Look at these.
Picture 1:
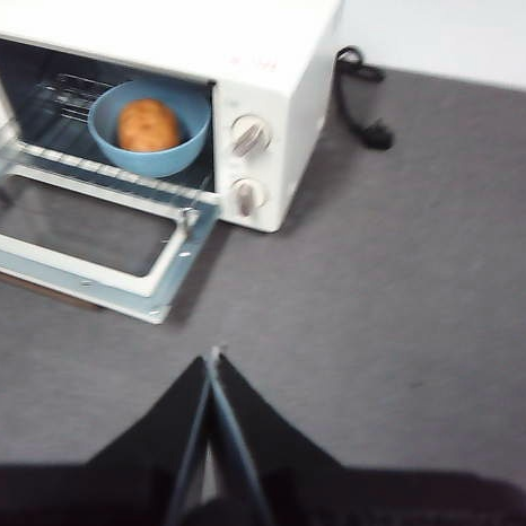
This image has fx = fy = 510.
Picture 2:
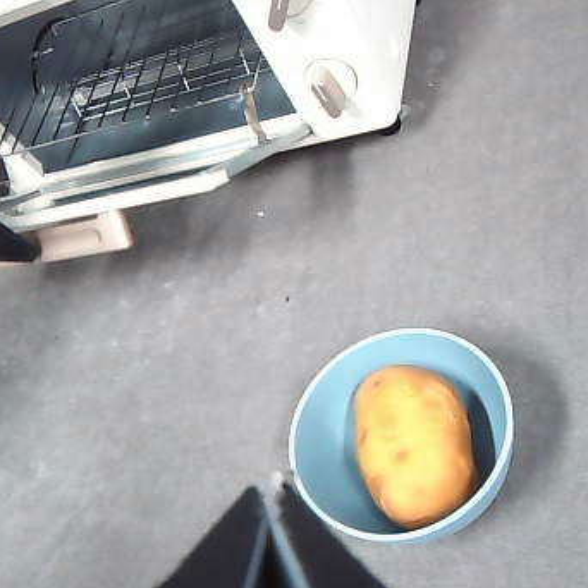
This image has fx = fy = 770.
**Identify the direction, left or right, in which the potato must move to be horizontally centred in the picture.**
left

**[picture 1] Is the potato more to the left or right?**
left

